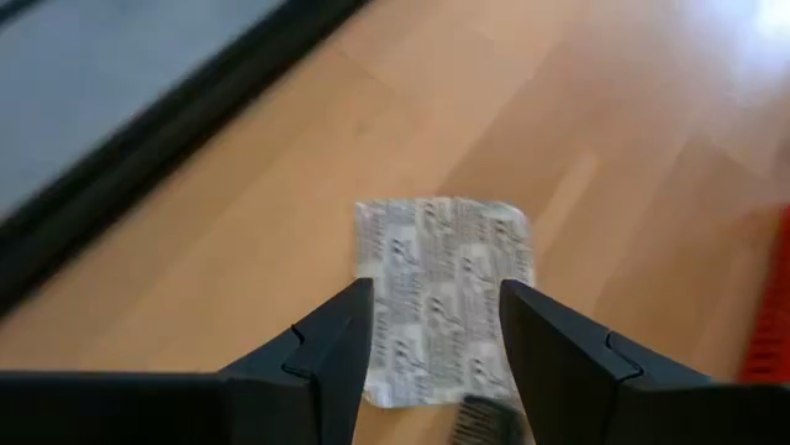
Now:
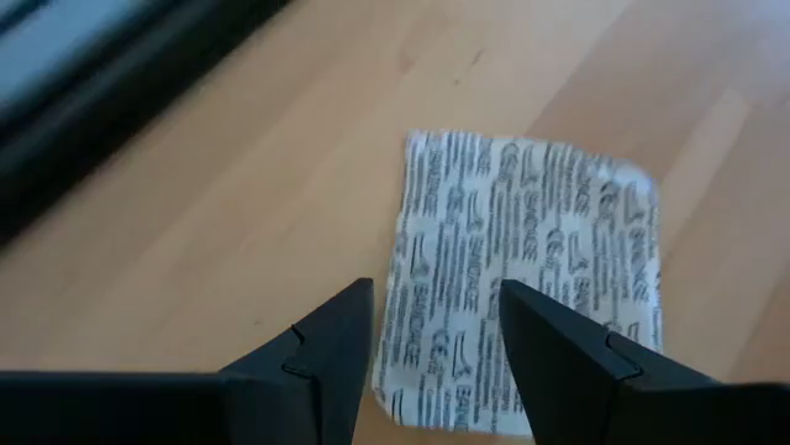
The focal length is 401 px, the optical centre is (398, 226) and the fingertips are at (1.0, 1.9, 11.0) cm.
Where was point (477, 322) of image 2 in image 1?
[423, 330]
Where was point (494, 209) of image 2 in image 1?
[422, 249]
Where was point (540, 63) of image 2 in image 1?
[449, 142]
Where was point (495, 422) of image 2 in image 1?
[445, 397]
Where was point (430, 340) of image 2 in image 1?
[392, 348]
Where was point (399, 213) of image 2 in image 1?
[353, 262]
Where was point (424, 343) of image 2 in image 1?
[388, 350]
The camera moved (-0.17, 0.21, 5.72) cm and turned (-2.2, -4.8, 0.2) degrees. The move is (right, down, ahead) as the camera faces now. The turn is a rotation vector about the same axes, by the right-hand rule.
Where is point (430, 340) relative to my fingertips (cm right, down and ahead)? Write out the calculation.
Match in image 1: (392, 348)
Lens distortion: small
Corrected for the turn = (392, 348) rotated by (2.2, 4.8, -0.2) degrees = (426, 332)
Shift in y = 332 - 340 = -8 px, too small to triangulate
Depth ~ 11.3 cm
Right of the camera = (x - centre x) * depth / focal length = (430 - 398) * 11.3 / 401 = 0.9 cm
Down from the camera = (y - centre y) * depth / focal length = (340 - 226) * 11.3 / 401 = 3.2 cm
From the fingertips = (right, down, depth) - fingertips = (0.9, 3.2, 11.3) - (1.0, 1.9, 11.0) = (-0.1, 1.3, 0.3) cm
Between the fingers? maybe
